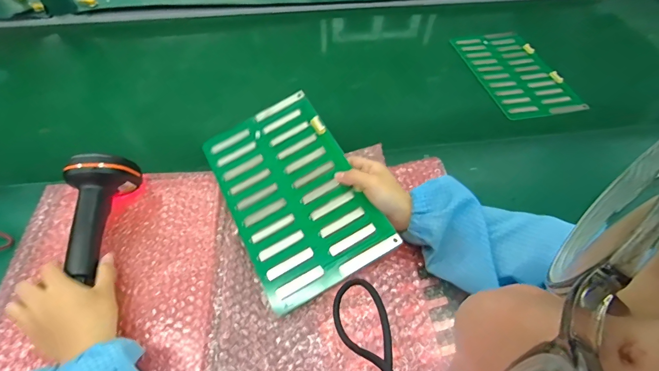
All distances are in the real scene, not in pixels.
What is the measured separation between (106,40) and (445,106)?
75.4 cm

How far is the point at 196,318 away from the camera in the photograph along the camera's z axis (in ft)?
1.285

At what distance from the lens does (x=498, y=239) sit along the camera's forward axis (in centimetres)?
40.4

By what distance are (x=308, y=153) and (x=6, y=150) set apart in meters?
0.480

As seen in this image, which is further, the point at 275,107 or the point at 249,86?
the point at 249,86

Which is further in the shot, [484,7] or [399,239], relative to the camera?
[484,7]

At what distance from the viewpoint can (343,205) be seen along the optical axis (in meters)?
0.442

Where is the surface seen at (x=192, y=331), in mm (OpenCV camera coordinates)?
(-151, 161, 385)

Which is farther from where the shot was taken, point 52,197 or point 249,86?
point 249,86

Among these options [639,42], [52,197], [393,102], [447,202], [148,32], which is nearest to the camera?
[447,202]

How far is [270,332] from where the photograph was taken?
39.2 cm

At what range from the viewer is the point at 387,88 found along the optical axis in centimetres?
70.0

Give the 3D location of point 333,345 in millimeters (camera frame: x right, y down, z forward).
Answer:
(4, 173, 376)

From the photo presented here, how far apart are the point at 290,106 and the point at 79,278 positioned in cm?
33.8

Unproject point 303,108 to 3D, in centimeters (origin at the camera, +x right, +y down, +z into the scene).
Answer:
(-3.9, -11.3, 51.5)

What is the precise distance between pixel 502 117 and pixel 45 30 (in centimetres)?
100.1

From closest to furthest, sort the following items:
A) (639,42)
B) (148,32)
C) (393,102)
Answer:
(393,102) < (148,32) < (639,42)

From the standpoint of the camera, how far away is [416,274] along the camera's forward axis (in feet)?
1.396

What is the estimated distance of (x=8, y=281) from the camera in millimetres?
409

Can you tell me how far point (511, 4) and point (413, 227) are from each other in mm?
857

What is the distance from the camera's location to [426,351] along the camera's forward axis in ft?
1.240

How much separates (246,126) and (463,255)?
0.345 meters

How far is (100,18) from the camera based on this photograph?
2.621ft
